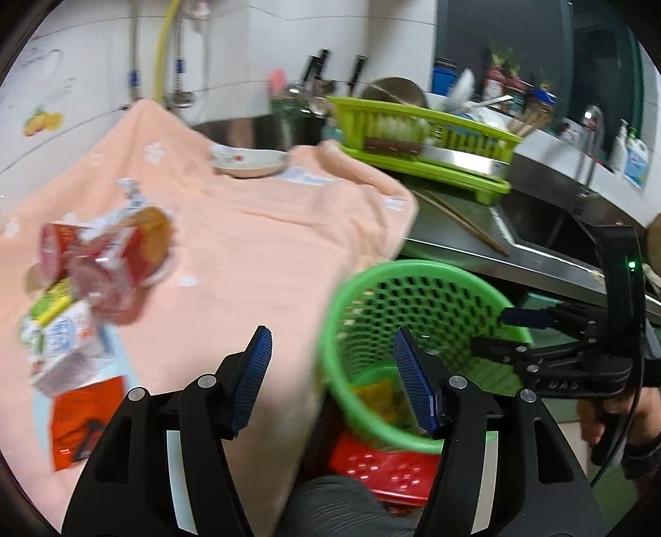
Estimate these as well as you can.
Point column 370, row 209 — depth?
A. 134.6 centimeters
B. 40.1 centimeters
C. 73.5 centimeters
B.
Point column 326, row 135 — depth?
A. 12.4 centimeters
B. 58.8 centimeters
C. 35.0 centimeters
D. 20.9 centimeters
B.
Point column 495, row 283 — depth?
A. 25.4 centimeters
B. 35.6 centimeters
B.
Point column 317, row 124 — depth?
A. 137.1 centimeters
B. 299.6 centimeters
C. 654.9 centimeters
D. 62.7 centimeters
D.
Point column 324, row 310 — depth?
A. 116.9 centimeters
B. 25.3 centimeters
C. 54.3 centimeters
B.
Point column 285, row 414 — depth?
A. 18.1 centimeters
B. 44.1 centimeters
C. 28.2 centimeters
D. 11.6 centimeters
A.
